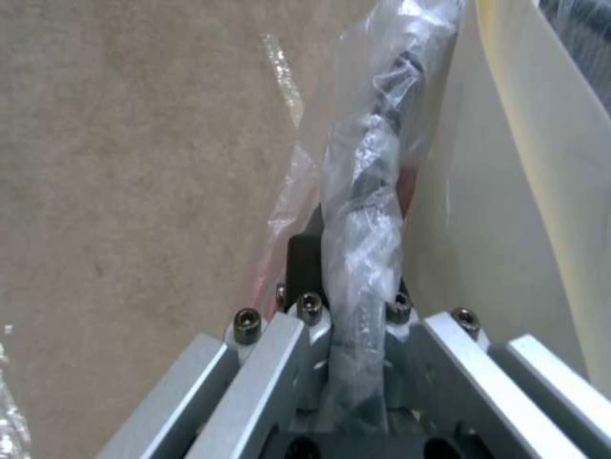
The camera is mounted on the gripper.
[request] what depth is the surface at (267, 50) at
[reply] It's roughly 69.8 centimetres from the lens.
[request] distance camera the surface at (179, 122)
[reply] It's roughly 55.4 centimetres from the lens.
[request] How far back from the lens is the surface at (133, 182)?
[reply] About 48.8 centimetres from the camera.
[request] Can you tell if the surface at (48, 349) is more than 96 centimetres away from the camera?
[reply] No
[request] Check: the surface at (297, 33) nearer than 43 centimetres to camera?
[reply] No
